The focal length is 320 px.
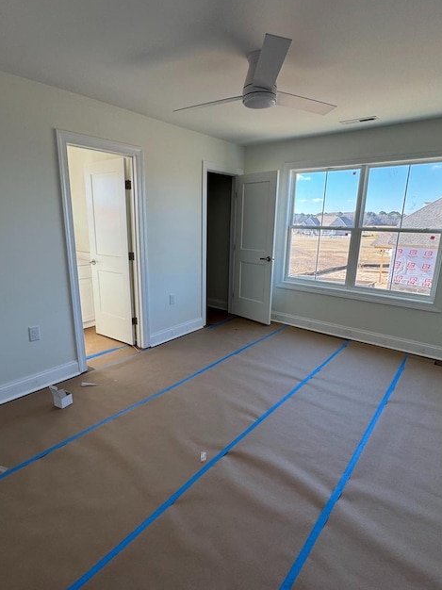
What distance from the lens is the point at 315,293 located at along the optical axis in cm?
458

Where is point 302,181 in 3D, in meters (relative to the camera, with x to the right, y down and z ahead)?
(1.14, -1.59, 4.60)

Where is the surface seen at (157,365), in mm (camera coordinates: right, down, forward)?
(-687, 757, 3445)

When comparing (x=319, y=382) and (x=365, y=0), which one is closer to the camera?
(x=365, y=0)

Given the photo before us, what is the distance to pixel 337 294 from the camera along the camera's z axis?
436 cm

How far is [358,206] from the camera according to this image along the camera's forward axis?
13.5 ft

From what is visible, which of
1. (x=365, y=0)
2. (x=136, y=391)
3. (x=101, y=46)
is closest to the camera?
(x=365, y=0)

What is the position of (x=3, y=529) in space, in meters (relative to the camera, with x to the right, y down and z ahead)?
(-1.11, 1.19, 1.59)

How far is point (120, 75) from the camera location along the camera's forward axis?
2396 mm

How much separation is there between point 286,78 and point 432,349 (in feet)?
10.6

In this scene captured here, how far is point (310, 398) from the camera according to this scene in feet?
9.44

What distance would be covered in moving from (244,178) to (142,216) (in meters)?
1.85

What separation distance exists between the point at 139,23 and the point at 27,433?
8.93 feet

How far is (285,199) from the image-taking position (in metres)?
4.72

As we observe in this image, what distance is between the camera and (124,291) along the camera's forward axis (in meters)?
3.82

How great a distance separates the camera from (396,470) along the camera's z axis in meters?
2.10

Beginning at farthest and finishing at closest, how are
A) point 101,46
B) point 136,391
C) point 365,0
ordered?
1. point 136,391
2. point 101,46
3. point 365,0

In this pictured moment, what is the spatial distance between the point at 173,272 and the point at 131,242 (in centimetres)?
70

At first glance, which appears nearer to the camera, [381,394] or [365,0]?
[365,0]

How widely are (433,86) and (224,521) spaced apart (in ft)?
11.2

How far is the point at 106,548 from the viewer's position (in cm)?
152

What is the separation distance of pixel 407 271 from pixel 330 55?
8.83 feet

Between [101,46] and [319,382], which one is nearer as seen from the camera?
[101,46]
